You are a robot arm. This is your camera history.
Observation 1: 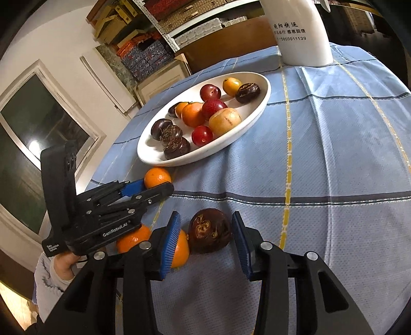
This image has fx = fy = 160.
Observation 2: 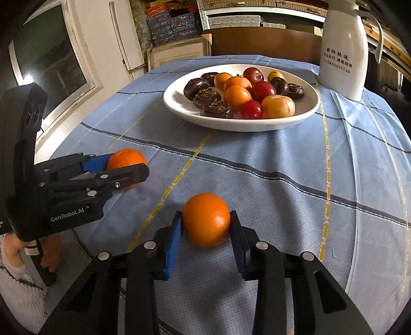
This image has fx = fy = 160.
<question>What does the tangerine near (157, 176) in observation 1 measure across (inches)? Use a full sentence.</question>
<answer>The estimated width of the tangerine near (157, 176) in observation 1 is 1.4 inches.</answer>
